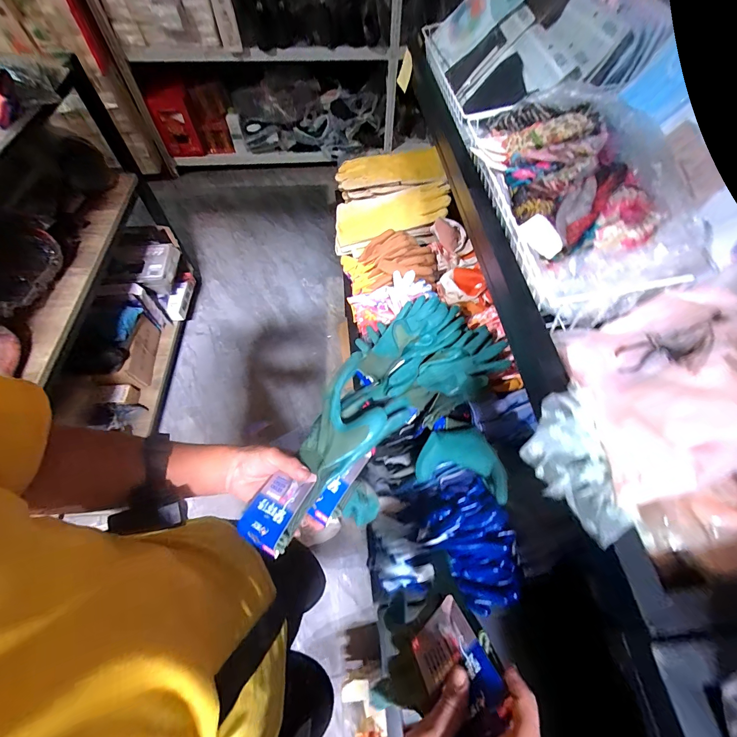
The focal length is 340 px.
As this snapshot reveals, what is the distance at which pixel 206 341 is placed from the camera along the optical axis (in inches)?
68.04

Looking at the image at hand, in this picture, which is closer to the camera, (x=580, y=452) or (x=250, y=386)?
(x=580, y=452)

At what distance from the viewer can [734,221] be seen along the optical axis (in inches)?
15.74

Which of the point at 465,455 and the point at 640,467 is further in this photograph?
the point at 465,455

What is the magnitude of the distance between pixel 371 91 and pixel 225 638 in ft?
8.998

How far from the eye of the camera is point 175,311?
1.600 m

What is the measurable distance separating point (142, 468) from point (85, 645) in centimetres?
19.7

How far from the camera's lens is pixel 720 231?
398 mm

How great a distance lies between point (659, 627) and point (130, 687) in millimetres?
390

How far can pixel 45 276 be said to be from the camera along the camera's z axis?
1020mm

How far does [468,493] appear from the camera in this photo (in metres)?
0.605

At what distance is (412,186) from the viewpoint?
3.306ft

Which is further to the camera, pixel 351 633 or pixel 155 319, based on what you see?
pixel 155 319

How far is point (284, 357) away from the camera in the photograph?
1.677 m

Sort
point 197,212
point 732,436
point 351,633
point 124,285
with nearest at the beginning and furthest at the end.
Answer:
1. point 732,436
2. point 351,633
3. point 124,285
4. point 197,212

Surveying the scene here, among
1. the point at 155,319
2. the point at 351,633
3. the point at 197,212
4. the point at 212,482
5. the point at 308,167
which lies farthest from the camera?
the point at 308,167

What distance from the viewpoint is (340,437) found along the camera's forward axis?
0.408 m

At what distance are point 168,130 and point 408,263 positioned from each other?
7.295 feet

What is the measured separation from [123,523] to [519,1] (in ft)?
3.602

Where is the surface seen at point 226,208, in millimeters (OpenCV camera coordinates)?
(-863, -968, 2067)

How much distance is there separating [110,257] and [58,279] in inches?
18.15

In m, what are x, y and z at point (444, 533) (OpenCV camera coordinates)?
(0.125, 0.272, 0.561)

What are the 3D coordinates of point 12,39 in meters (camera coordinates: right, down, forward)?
(-1.382, -1.277, 1.323)
